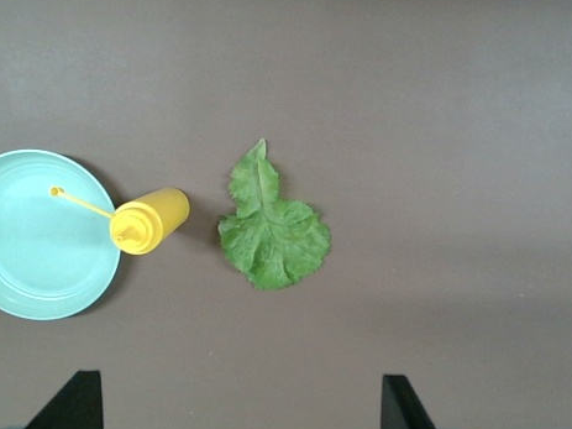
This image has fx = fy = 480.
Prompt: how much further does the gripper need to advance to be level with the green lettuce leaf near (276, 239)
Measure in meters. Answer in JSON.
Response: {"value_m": 0.391}

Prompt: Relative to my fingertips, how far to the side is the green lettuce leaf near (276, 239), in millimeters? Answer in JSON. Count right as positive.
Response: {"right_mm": 13}

